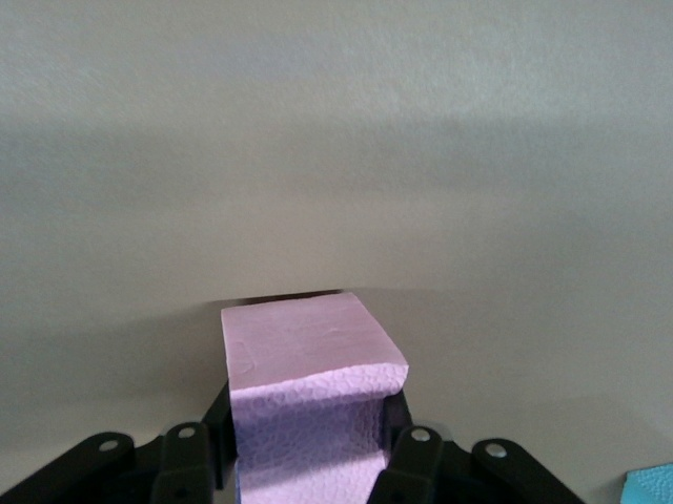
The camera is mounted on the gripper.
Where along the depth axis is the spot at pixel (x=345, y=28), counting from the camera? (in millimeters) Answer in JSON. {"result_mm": 161}
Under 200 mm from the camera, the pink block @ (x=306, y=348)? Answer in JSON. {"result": true}
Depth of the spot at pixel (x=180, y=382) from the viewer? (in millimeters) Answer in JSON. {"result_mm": 193}
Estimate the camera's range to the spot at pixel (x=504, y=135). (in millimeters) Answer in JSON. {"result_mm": 189}
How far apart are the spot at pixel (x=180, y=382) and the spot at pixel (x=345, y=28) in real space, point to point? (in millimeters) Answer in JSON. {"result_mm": 173}
